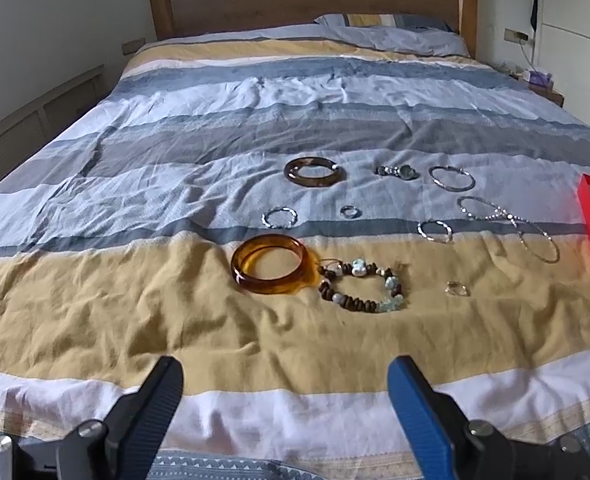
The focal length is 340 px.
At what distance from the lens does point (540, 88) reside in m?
1.443

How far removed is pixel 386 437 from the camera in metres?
0.180

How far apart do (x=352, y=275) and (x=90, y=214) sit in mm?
363

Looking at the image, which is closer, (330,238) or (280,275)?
(280,275)

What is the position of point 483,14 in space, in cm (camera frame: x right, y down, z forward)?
(114.4, -140.0, 149.1)

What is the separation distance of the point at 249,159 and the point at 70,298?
317 mm

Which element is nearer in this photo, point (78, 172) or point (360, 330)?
point (360, 330)

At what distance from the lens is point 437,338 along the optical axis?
23.8 cm

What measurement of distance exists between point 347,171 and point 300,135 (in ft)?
0.476

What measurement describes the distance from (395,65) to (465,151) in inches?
30.95

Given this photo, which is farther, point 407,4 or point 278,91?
point 407,4

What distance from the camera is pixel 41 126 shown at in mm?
1286

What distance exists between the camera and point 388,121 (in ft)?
2.005

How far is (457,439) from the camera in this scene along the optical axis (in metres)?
0.066

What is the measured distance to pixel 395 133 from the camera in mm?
565

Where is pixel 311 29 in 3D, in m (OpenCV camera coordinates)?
(0.085, -1.014, 1.401)

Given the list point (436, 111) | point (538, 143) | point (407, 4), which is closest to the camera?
point (538, 143)

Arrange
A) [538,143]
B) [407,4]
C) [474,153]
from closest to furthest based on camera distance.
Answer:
[474,153]
[538,143]
[407,4]

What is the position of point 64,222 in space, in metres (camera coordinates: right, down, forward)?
(-0.330, -0.033, 0.406)

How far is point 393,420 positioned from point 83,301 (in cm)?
30.5

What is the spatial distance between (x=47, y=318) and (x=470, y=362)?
40.3 centimetres

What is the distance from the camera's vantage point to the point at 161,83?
1.109 meters

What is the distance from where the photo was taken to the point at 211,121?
2.186 ft
